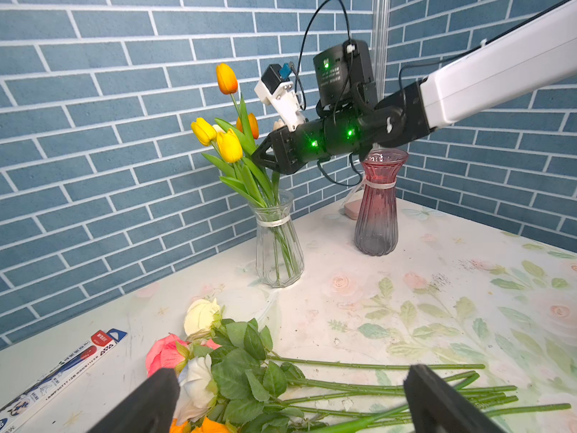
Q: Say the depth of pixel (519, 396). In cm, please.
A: 30 centimetres
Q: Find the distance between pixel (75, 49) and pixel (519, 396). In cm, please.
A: 83 centimetres
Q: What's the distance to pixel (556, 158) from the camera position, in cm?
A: 54 centimetres
